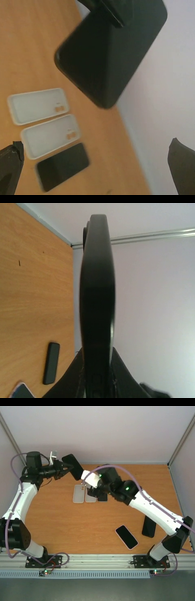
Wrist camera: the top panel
Find the gripper displacement, left-right and up-down in the camera view, that aligns it with the phone case at (111, 53). Answer: Right: 0.01m / up: 0.04m.
Along the approach vector, what's the offset from the TCP to the phone case at (111, 53)? Answer: 0.07m.
